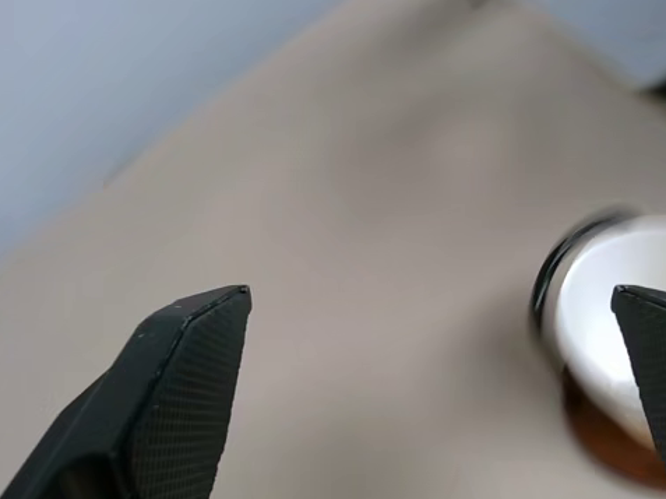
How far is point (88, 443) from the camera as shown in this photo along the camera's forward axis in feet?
0.195

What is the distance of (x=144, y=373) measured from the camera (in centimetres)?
6.8

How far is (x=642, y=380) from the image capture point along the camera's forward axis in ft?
0.299

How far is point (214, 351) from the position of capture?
0.085 m

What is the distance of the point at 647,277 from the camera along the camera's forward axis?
8.66 inches

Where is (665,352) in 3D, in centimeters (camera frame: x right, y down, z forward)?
(5.3, 1.6, 8.3)

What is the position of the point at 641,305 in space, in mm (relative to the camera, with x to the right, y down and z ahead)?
(53, 10, 90)

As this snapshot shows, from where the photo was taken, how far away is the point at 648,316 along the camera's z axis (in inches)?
3.48

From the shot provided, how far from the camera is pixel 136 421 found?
0.203 ft

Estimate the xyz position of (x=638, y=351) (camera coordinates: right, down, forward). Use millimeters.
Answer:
(54, 18, 93)

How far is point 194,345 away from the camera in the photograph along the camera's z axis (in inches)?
3.03

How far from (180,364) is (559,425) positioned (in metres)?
0.286

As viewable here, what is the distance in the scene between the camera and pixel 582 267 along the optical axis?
0.755ft
